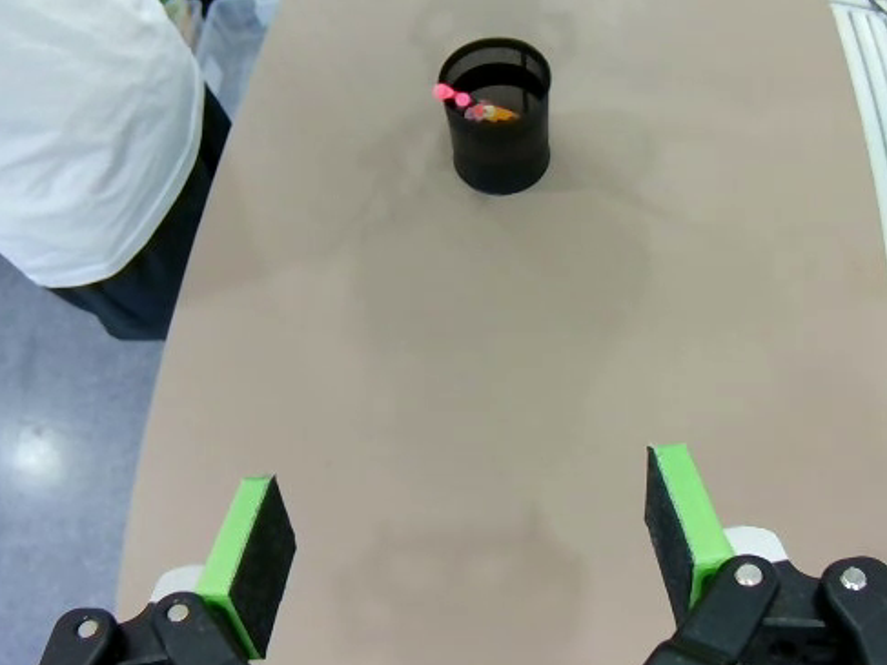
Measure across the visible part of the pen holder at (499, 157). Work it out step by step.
Actual span ≈ 12.4 cm
Edge pixels: (495, 39), (495, 194)
Apparent span = 194 - 39 = 155 px
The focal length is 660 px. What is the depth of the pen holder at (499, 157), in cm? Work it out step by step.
Distance from the camera = focal length * actual span / apparent span = 660 * 12.4 / 155 = 52.8 cm
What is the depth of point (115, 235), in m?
0.65
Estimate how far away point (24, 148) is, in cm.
51.5
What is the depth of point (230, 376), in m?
0.50
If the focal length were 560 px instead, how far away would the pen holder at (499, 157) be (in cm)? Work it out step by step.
Distance from the camera = focal length * actual span / apparent span = 560 * 12.4 / 155 = 44.8 cm
